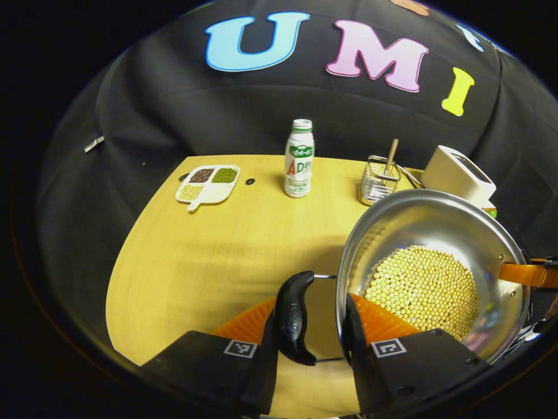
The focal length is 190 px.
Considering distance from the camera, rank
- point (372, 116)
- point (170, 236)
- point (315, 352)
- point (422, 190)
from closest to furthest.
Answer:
1. point (422, 190)
2. point (315, 352)
3. point (170, 236)
4. point (372, 116)

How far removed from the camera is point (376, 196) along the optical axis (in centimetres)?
40.0

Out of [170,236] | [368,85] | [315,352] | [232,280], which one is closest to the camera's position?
[315,352]

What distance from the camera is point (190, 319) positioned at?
24.0 cm

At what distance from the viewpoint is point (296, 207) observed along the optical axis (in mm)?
434

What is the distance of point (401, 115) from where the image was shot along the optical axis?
1.618 ft

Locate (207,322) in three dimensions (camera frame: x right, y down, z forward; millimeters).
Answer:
(-130, 207, 239)

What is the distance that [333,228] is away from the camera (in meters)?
0.380

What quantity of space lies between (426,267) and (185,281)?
0.392 m

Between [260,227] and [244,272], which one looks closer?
[244,272]

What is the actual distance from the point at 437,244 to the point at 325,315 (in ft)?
0.700

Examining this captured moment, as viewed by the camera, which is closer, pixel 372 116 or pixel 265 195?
pixel 265 195

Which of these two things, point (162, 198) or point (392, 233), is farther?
point (162, 198)

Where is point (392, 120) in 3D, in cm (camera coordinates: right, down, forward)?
(39.7, -38.2, 52.0)

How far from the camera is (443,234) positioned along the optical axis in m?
0.180

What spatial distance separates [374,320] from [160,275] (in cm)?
37.5

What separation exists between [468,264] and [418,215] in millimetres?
139

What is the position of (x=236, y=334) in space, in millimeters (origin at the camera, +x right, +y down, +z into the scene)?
(-28, 77, 79)

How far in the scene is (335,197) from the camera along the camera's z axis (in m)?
0.452

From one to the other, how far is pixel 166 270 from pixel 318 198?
0.398m

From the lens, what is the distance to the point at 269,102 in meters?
0.532

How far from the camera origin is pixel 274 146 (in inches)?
26.03

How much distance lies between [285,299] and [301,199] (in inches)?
14.14
